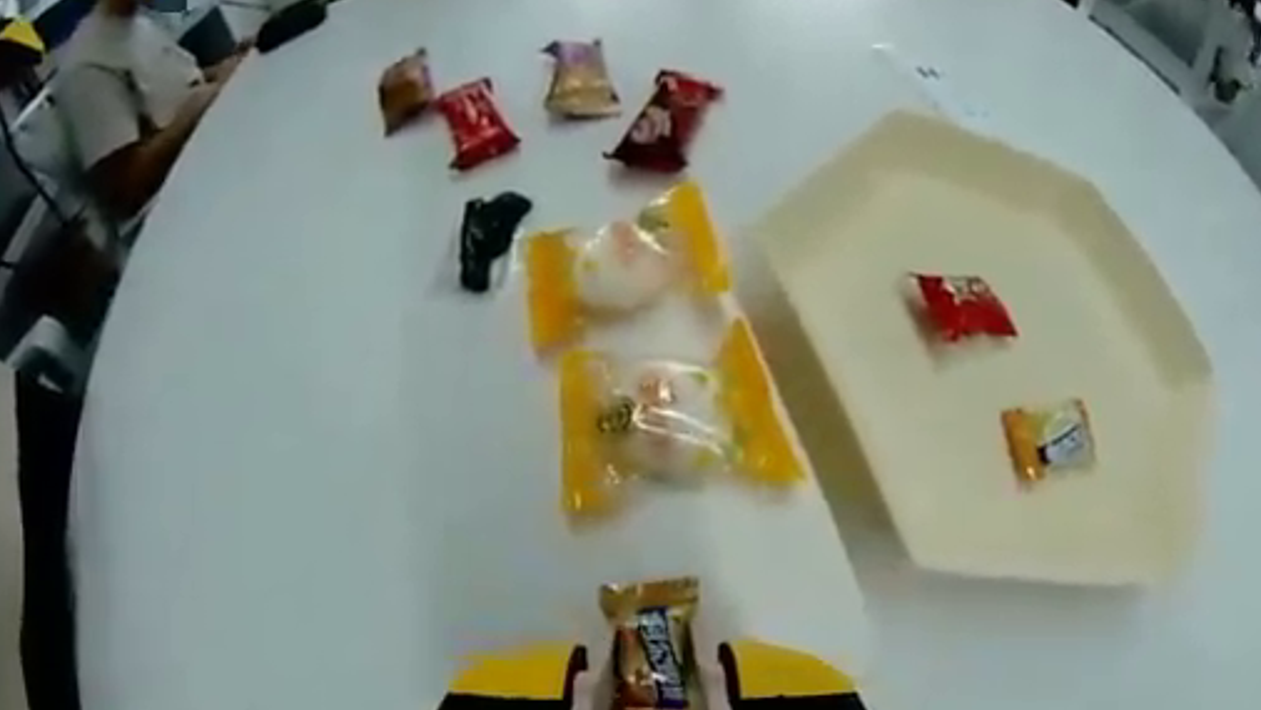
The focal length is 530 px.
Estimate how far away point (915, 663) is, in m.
0.129
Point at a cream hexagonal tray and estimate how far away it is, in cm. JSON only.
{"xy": [923, 195], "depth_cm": 20.3}
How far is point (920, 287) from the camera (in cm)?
16.8
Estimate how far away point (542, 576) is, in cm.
14.6
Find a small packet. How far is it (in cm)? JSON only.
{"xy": [656, 419], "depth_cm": 14.9}
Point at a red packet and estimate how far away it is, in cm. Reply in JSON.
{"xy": [479, 130], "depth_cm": 22.3}
